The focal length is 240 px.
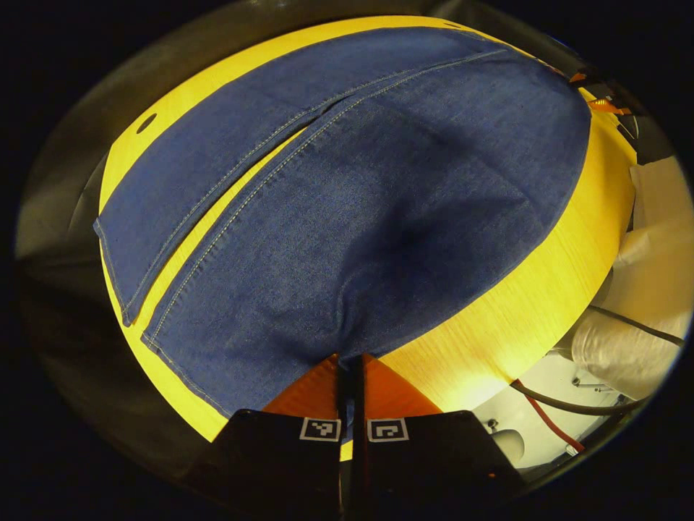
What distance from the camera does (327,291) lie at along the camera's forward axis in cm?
13.8

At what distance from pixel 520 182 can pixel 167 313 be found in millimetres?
309

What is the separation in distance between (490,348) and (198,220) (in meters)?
0.25

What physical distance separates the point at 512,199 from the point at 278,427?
0.19 meters

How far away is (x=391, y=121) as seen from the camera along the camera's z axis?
0.14 meters

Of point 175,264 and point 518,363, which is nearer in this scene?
point 518,363

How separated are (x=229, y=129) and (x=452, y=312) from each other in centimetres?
25.2

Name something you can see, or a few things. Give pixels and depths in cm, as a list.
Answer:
- yellow wooden table (515, 304): 12.0 cm

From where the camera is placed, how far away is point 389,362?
129 mm

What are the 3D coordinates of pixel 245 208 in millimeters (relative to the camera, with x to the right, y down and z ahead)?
(-73, -43, 152)

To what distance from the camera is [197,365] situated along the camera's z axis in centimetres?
14.5

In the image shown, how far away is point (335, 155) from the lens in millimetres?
144

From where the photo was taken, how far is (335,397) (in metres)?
0.09

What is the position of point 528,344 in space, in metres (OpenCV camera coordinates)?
(0.128, 0.067, 0.116)

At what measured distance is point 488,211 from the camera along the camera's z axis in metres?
0.12

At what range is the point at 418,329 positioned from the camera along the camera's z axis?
12.6 cm
